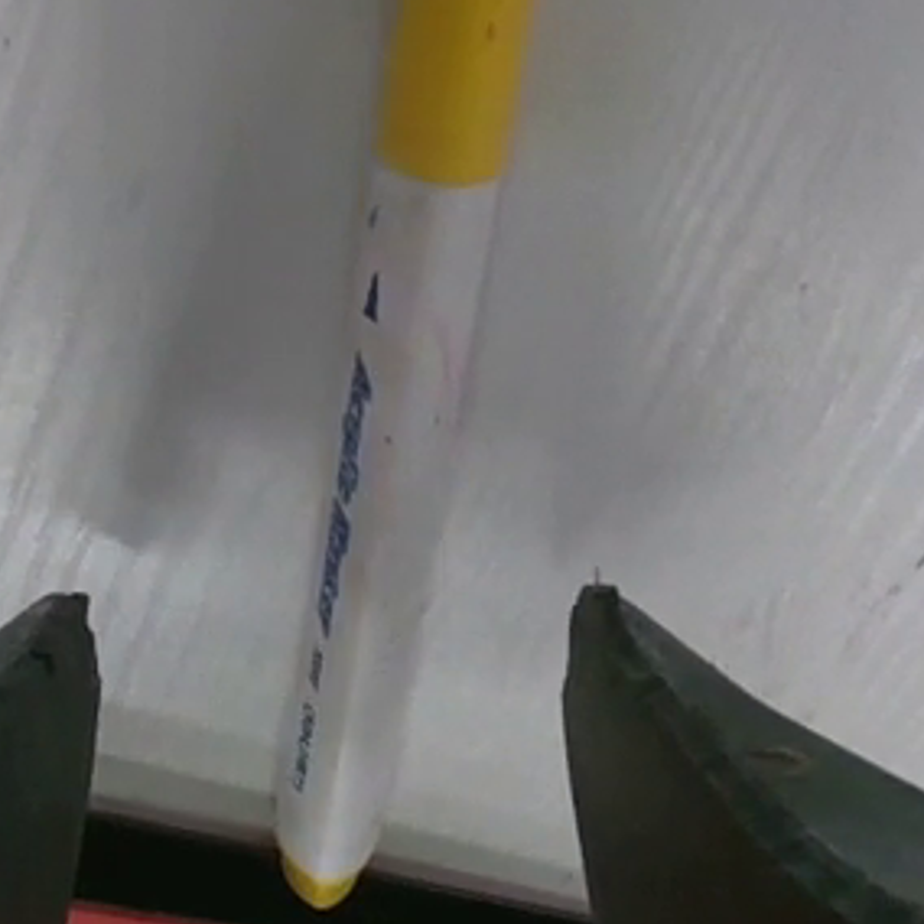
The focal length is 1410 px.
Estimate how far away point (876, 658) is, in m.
0.168
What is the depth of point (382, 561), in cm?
15.9
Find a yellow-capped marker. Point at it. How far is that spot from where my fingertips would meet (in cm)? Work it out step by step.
Where the fingertips would meet: at (328, 616), depth ≈ 14.9 cm
Yellow-capped marker: at (411, 307), depth ≈ 14.4 cm
Ahead = object depth − fingertip depth = 14.4 − 14.9 = -0.5 cm
Right of the fingertips ≈ 0.9 cm
Down from the fingertips ≈ -3.2 cm
Distance = √(ahead² + right² + down²) = √((-0.5)² + 0.9² + (-3.2)²) = 3.4 cm
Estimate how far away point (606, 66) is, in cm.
13.8
